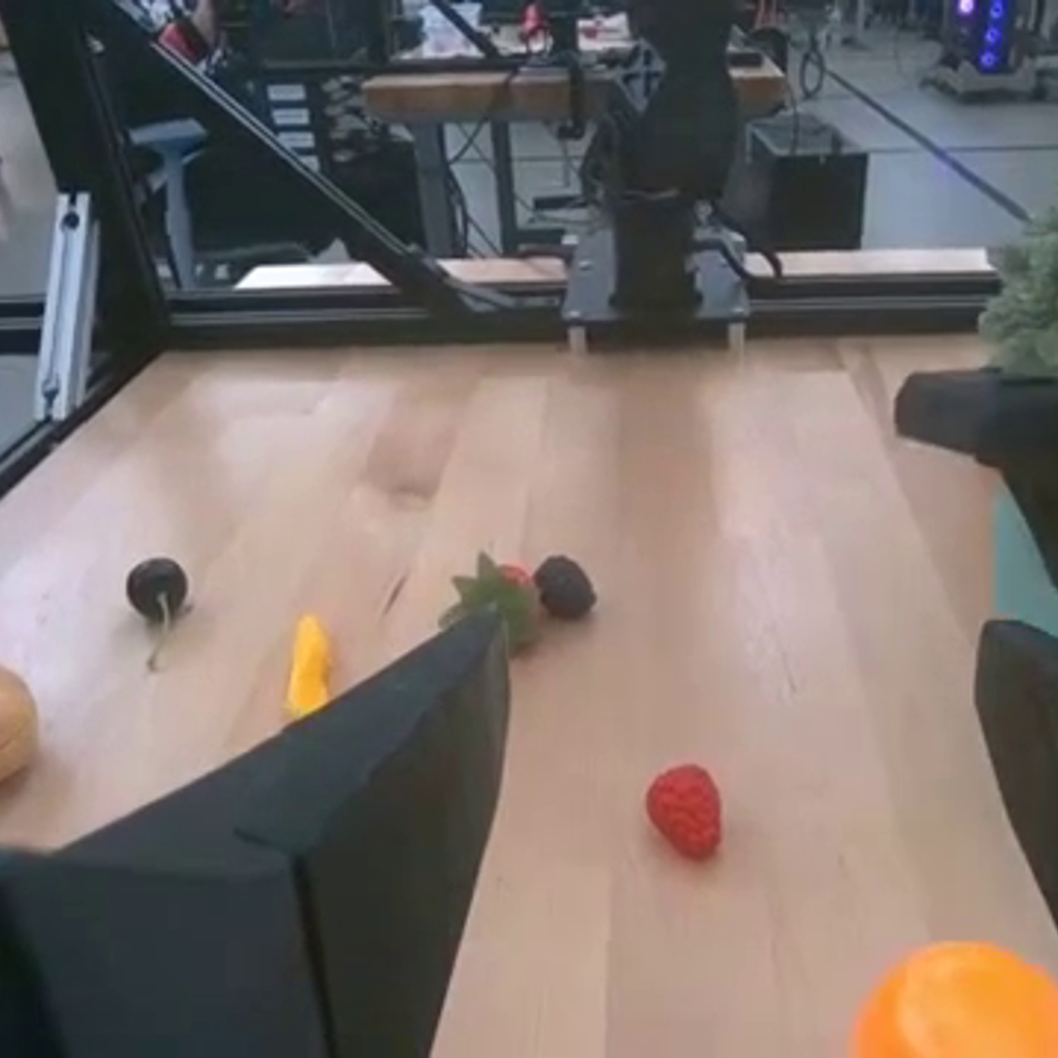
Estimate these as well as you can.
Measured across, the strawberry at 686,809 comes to 2.4 centimetres.
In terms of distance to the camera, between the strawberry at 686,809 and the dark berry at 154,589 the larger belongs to the dark berry.
